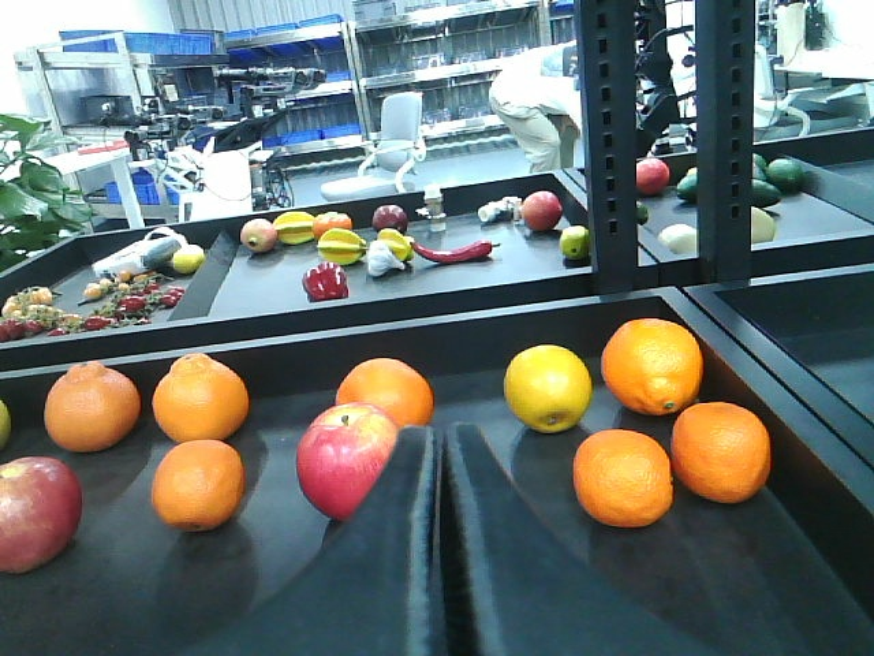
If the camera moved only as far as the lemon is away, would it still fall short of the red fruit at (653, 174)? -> Yes
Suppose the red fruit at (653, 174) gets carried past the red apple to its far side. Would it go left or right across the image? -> Left
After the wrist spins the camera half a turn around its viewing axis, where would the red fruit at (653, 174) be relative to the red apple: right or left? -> Left
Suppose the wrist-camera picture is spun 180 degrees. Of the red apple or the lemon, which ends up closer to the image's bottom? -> The lemon
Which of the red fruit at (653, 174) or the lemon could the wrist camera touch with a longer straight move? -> The red fruit
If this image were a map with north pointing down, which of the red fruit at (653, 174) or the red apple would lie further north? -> The red apple
